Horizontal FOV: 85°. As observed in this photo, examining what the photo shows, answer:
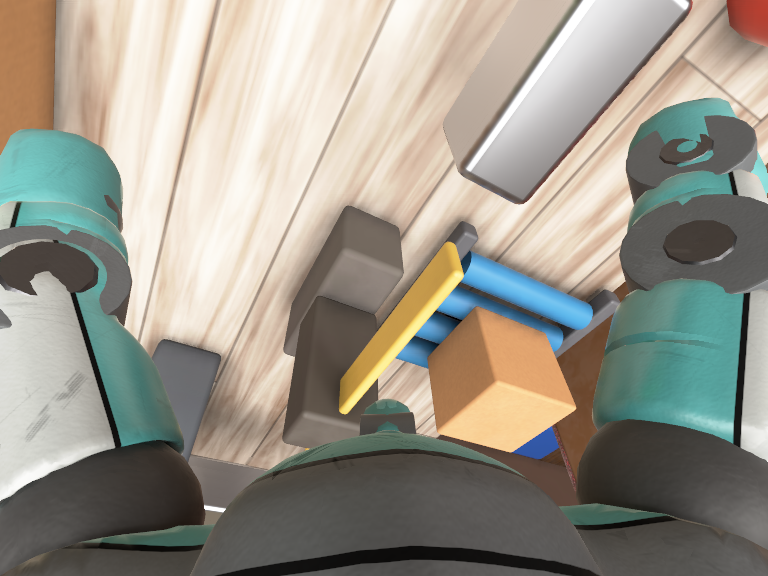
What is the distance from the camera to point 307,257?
1.910 feet

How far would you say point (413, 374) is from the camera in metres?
0.770

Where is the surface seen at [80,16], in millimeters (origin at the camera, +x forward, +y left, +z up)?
(387, 280, 250)

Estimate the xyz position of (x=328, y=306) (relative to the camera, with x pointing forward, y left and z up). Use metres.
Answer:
(0.483, 0.064, -0.021)

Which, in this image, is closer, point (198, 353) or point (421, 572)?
point (421, 572)

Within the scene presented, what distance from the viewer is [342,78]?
1.408 ft

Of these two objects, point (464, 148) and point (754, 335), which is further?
point (464, 148)

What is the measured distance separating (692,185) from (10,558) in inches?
4.39

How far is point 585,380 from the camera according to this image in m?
0.803

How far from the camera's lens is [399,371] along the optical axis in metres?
0.763

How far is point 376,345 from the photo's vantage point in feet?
1.198

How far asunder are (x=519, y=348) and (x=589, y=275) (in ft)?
0.561

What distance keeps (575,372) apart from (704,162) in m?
0.839

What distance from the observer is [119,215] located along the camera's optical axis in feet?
0.298

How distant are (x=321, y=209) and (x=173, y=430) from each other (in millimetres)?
486

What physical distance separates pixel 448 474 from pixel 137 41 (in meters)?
0.508

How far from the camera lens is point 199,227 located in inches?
21.43

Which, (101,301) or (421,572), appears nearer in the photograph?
(421,572)

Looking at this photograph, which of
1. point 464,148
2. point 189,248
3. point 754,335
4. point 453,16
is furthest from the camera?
point 189,248

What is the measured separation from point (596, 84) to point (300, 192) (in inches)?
13.93

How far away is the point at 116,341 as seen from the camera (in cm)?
6.5

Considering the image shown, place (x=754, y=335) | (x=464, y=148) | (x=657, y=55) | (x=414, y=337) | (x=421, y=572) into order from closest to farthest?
(x=421, y=572) → (x=754, y=335) → (x=464, y=148) → (x=657, y=55) → (x=414, y=337)

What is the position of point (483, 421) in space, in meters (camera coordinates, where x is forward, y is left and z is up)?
(0.539, -0.128, -0.171)
